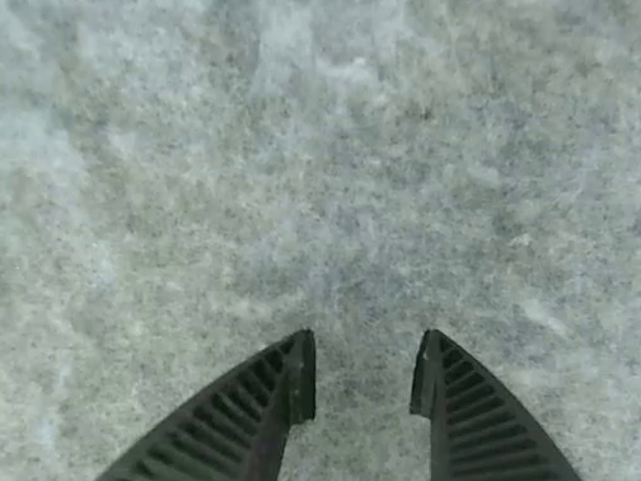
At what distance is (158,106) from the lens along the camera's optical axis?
0.127 m

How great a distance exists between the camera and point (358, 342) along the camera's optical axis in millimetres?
133

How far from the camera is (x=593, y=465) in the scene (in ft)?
0.466

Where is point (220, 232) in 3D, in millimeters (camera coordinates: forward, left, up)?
(129, 22, 2)

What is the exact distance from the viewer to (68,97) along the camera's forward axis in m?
0.125

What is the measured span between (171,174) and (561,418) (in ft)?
0.359

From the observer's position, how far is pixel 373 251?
134 millimetres

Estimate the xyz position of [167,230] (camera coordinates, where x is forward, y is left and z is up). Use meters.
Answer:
(0.128, 0.034, 0.002)

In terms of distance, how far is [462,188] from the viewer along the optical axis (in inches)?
5.37

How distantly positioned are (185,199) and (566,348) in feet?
0.320

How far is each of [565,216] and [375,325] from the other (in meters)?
0.054

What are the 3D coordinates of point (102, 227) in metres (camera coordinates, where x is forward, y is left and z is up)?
(0.126, 0.047, 0.003)

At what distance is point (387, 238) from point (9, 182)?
82mm

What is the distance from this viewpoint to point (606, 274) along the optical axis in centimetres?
14.2

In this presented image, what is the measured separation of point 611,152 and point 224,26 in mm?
97

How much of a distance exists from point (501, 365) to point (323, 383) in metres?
0.044

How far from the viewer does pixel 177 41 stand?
5.03 inches

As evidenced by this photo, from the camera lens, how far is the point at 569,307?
14.0cm
